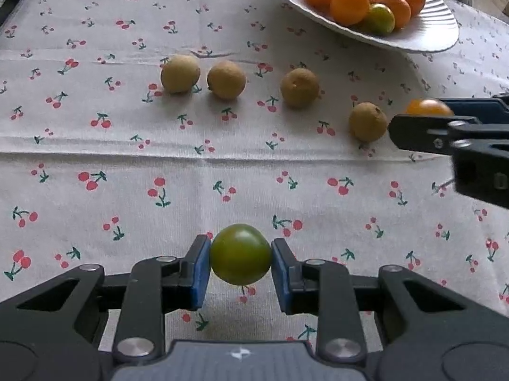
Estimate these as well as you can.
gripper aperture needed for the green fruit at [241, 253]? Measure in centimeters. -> 2.6 centimeters
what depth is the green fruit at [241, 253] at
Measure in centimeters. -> 14.0 centimeters
